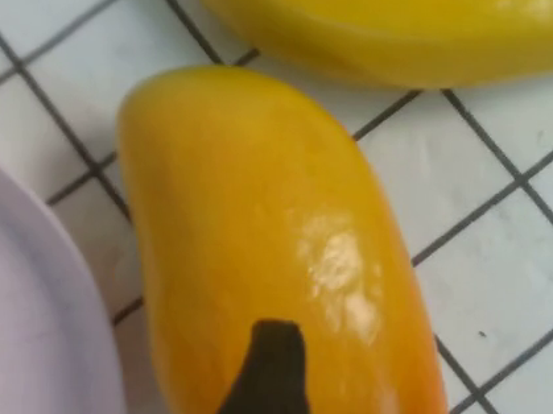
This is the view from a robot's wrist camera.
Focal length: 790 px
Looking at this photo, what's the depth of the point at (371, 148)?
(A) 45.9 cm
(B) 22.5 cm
(B)

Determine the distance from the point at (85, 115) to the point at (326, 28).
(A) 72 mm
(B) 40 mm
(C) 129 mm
(A)

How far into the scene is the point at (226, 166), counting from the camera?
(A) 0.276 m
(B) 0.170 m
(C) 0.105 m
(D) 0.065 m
(B)

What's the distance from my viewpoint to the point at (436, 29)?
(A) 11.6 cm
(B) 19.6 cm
(B)

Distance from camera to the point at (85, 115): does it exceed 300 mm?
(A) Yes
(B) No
(B)

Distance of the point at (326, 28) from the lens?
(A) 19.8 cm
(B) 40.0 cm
(A)

